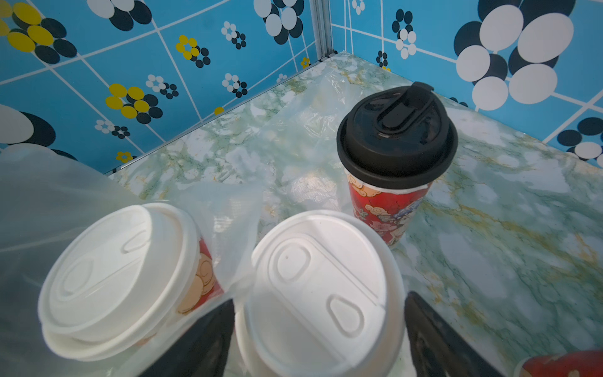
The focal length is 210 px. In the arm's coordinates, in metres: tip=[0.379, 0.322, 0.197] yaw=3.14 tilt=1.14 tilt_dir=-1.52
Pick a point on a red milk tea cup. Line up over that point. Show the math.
Red milk tea cup: pixel (396, 134)
Going straight down, the gripper lands at: (315, 306)
Error right in the picture ≈ 0.058 m
Error up in the picture ≈ 0.100 m
Picture right, in the arm's axes = (cos(yaw), sin(yaw)) = (cos(3.14), sin(3.14)) = (-1.000, 0.002)
Picture up, in the arm's axes = (-sin(yaw), cos(yaw)) = (-0.002, -1.000)
Move = error right · picture right + error up · picture up = 0.058 · (-1.000, 0.002) + 0.100 · (-0.002, -1.000) = (-0.058, -0.100) m
Goal = tip + move = (0.379, 0.322) + (-0.058, -0.100) = (0.321, 0.222) m
Distance to move = √((-0.058)² + (-0.100)²) = 0.116 m
Lined up before moving (within 0.02 m)? 0.116 ≥ 0.02, so no
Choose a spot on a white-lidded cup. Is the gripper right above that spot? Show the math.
White-lidded cup: pixel (319, 322)
Going straight down, the gripper lands at: (315, 306)
Error right in the picture ≈ 0.002 m
Error up in the picture ≈ -0.007 m
Picture right, in the arm's axes = (cos(yaw), sin(yaw)) = (cos(3.14), sin(3.14)) = (-1.000, 0.002)
Picture up, in the arm's axes = (-sin(yaw), cos(yaw)) = (-0.002, -1.000)
Move = error right · picture right + error up · picture up = 0.002 · (-1.000, 0.002) + (-0.007) · (-0.002, -1.000) = (-0.002, 0.007) m
Goal = tip + move = (0.379, 0.322) + (-0.002, 0.007) = (0.377, 0.329) m
Distance to move = √((-0.002)² + 0.007²) = 0.007 m
Lined up (within 0.02 m)? 0.007 < 0.02, so yes
